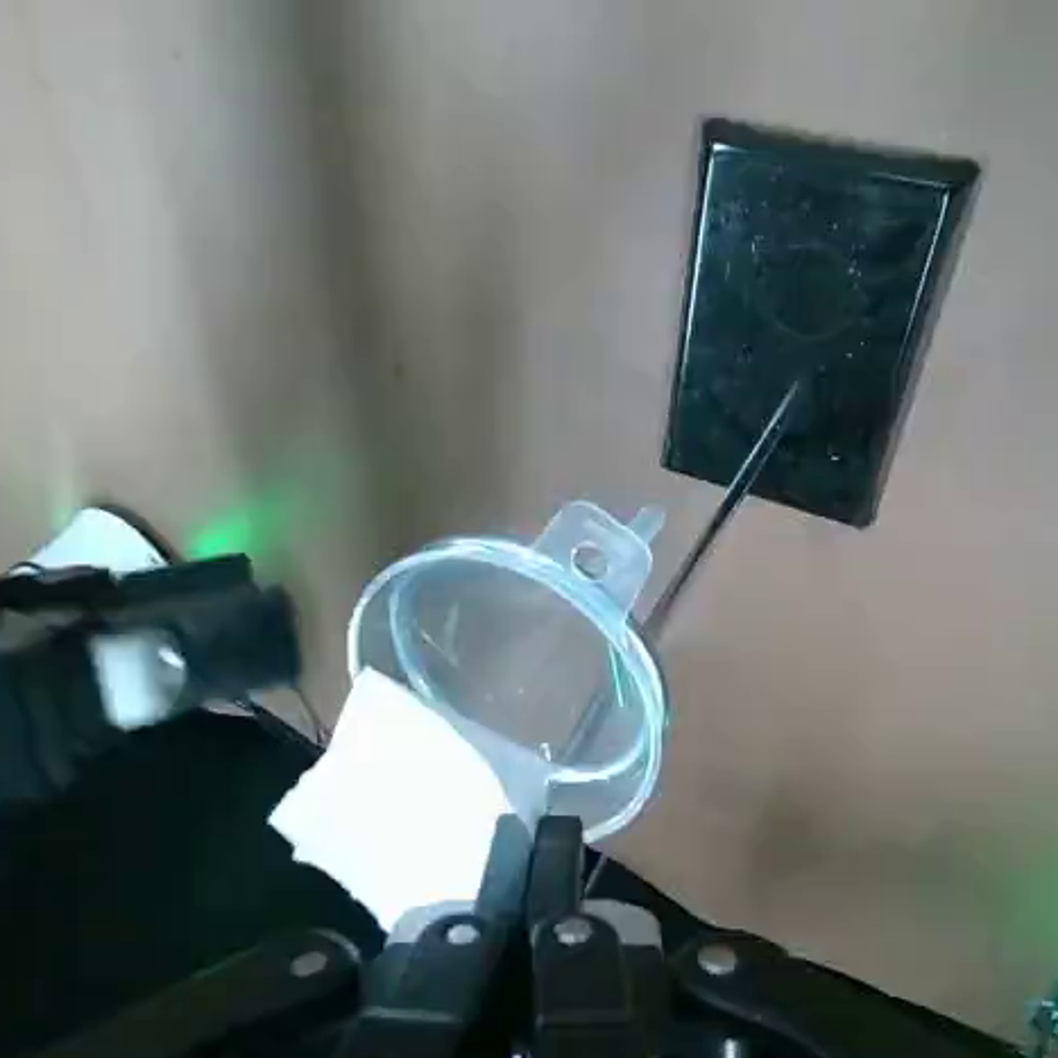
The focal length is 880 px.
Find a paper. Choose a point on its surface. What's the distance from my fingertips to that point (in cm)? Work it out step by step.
Where the fingertips would meet: at (543, 855), depth ≈ 15.6 cm
Paper: at (395, 814), depth ≈ 17.1 cm
Ahead = object depth - fingertip depth = 17.1 - 15.6 = 1.5 cm
Right of the fingertips ≈ -3.0 cm
Down from the fingertips ≈ -0.2 cm
Straight-line distance = √(ahead² + right² + down²) = √(1.5² + (-3.0)² + (-0.2)²) = 3.4 cm
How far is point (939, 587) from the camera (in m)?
0.54
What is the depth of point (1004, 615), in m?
0.53
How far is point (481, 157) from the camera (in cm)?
51.1
